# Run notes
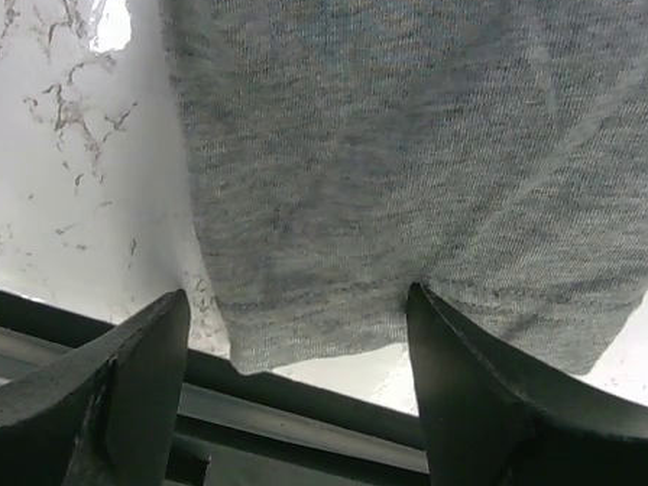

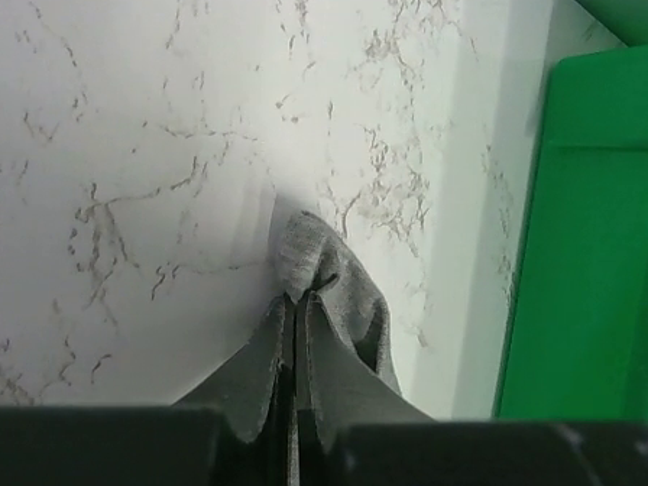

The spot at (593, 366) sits 20.6 centimeters from the camera.
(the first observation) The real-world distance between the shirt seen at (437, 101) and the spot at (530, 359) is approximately 5.4 centimeters.
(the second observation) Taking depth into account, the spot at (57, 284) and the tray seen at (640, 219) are 18.1 centimeters apart.
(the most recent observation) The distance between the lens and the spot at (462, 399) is 22.3 centimeters.
